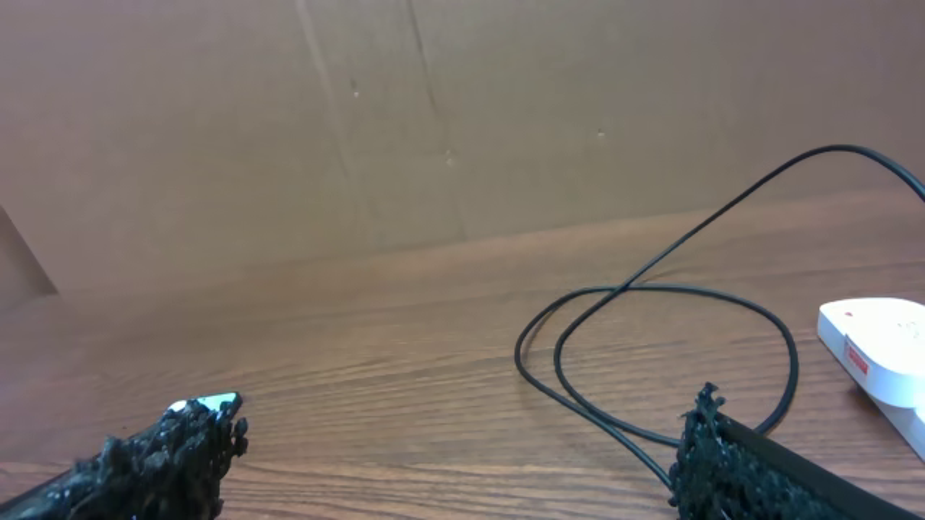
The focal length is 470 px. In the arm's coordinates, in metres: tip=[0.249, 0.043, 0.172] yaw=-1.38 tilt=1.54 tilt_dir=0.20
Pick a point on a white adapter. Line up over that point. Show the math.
White adapter: pixel (885, 367)
Where the gripper would land: below the image
Offset right in the image ≈ 0.200 m
Offset up in the image ≈ 0.127 m
Image right, in the arm's axes = (cos(yaw), sin(yaw)) = (cos(-1.38), sin(-1.38)) = (0.190, -0.982)
Image up, in the arm's axes = (-sin(yaw), cos(yaw)) = (0.982, 0.190)
Move = offset right × image right + offset up × image up = 0.200 × (0.190, -0.982) + 0.127 × (0.982, 0.190) = (0.163, -0.172) m
Target = tip + move = (0.249, 0.043) + (0.163, -0.172) = (0.412, -0.129) m
Distance to move = √(0.163² + (-0.172)²) = 0.237 m
Already lined up (within 0.02 m)? 0.237 ≥ 0.02, so no
